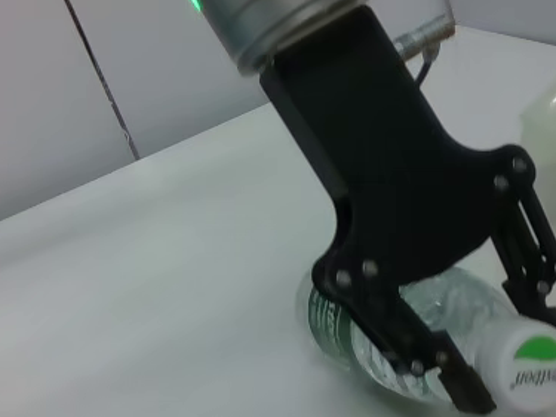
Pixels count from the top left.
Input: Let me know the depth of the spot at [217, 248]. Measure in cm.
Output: about 65.5 centimetres
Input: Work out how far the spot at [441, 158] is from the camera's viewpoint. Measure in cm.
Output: about 30.9 centimetres
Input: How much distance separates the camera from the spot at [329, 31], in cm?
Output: about 30.3 centimetres
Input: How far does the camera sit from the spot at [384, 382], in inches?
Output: about 15.2 inches
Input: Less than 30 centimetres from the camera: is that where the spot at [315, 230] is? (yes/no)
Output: no
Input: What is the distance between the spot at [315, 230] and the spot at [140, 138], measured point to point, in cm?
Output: about 35.3 centimetres
